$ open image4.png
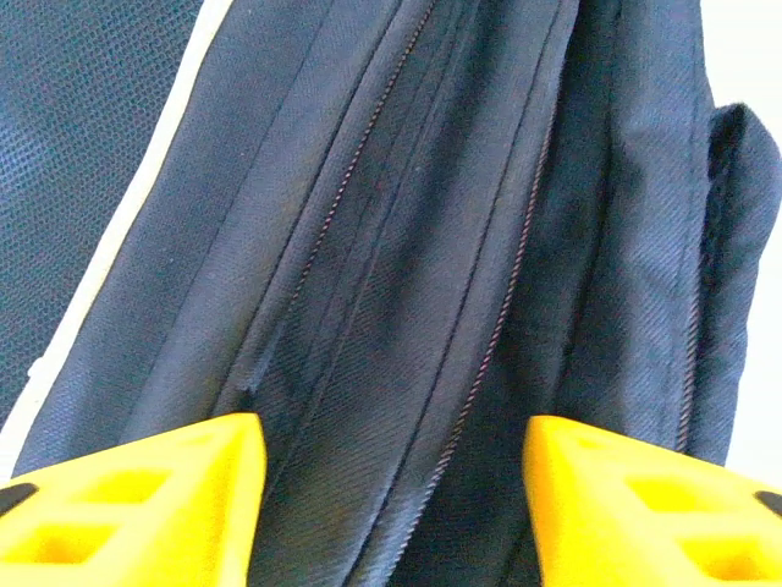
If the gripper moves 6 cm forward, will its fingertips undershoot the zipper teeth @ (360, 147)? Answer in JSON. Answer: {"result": false}
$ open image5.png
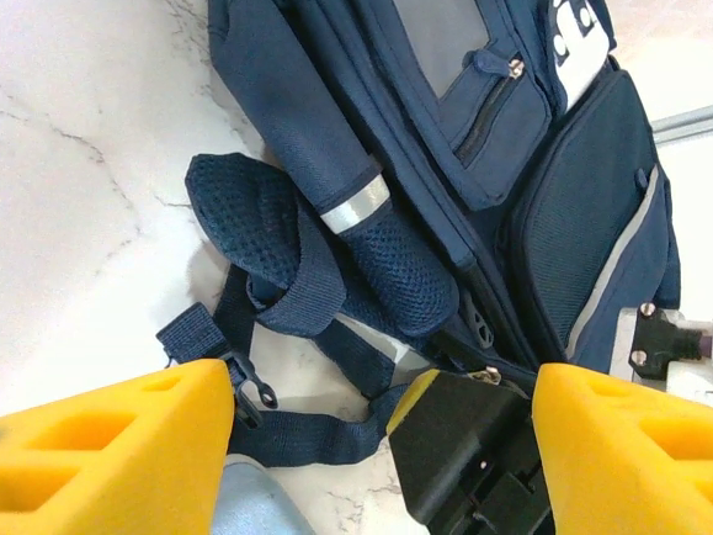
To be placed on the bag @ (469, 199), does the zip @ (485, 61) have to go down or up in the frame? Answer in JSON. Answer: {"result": "down"}
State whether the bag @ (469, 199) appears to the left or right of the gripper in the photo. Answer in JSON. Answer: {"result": "right"}
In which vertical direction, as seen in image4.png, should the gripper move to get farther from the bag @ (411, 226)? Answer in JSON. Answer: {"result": "down"}
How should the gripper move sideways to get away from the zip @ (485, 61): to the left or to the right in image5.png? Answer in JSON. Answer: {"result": "left"}
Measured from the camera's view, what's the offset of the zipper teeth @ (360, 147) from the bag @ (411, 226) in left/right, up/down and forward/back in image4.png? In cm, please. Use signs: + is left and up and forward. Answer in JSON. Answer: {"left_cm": 1.0, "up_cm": 1.6, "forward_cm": -0.4}
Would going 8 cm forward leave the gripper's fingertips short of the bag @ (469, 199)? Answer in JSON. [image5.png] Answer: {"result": true}
